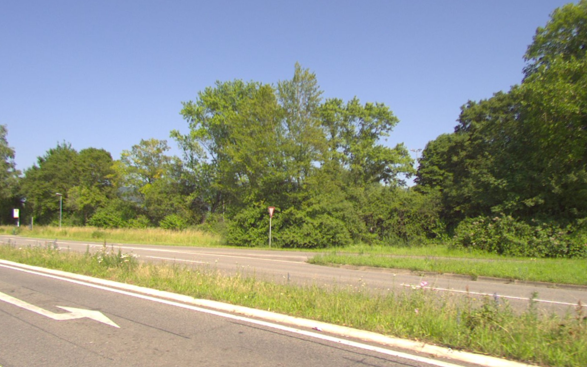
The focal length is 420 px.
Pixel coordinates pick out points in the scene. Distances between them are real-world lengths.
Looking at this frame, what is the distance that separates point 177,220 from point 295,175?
2839 cm

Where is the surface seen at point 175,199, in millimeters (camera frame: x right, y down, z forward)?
(-14880, 1918, 52846)

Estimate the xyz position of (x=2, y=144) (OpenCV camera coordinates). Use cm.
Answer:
(-5085, -666, 7289)

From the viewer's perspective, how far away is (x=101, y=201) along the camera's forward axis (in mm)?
62194

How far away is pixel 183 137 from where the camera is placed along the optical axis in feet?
163

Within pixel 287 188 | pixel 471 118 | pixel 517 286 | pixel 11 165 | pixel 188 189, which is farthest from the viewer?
pixel 11 165

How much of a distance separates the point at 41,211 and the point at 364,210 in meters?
56.4

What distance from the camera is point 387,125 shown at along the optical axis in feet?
146

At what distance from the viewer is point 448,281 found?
12294 millimetres

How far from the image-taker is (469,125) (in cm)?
3428

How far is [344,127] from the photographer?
4013cm

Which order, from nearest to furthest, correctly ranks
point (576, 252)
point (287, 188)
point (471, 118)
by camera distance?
1. point (576, 252)
2. point (287, 188)
3. point (471, 118)

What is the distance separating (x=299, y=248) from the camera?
27788 millimetres

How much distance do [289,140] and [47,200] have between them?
5278 centimetres

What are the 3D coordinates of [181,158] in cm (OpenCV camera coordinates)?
(-1341, -293, 5069)

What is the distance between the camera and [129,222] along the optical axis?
56278 mm

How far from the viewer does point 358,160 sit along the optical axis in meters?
40.4

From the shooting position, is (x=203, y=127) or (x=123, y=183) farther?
(x=123, y=183)

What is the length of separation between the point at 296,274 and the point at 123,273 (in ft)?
15.7

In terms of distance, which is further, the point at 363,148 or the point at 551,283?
the point at 363,148

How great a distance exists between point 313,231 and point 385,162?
691 inches

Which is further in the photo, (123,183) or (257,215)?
(123,183)

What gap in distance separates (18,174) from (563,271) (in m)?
80.7
